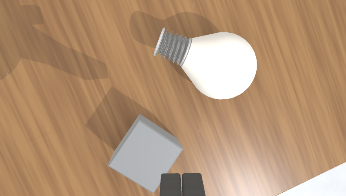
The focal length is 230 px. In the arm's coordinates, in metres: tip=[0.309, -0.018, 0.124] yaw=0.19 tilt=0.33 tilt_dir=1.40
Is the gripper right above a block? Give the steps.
Block: at (146, 153)
Where the gripper would land: (168, 151)
Error right in the image: about -0.018 m
Error up in the image: about -0.001 m
Image right, in the arm's axes = (cos(yaw), sin(yaw)) = (cos(0.19), sin(0.19)) = (0.982, 0.189)
Image up, in the arm's axes = (-sin(yaw), cos(yaw)) = (-0.189, 0.982)
Move = error right * image right + error up * image up = -0.018 * (0.982, 0.189) + (-0.001) * (-0.189, 0.982) = (-0.017, -0.004) m
Target = tip + move = (0.309, -0.018) + (-0.017, -0.004) = (0.292, -0.022) m
Distance to move = sqrt((-0.017)^2 + (-0.004)^2) = 0.017 m
Lined up (within 0.02 m)? 0.017 < 0.02, so yes
